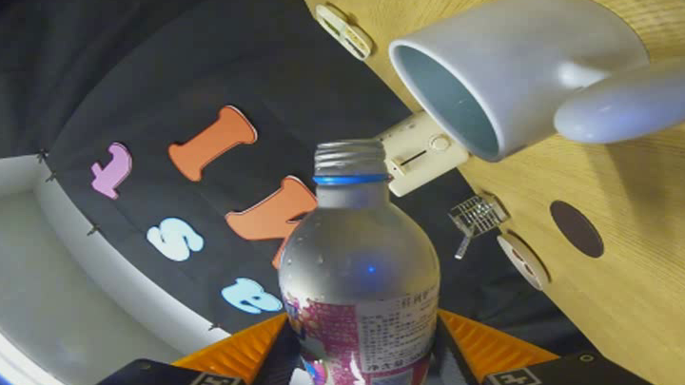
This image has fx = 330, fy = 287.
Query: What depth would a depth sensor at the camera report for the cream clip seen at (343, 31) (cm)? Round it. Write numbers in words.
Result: Thirty-eight centimetres.
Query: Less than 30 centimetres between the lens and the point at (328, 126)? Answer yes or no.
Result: No.
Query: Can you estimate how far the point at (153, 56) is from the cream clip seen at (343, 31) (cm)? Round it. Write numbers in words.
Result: Fifty-nine centimetres.
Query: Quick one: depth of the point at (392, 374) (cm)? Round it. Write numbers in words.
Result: Ten centimetres.
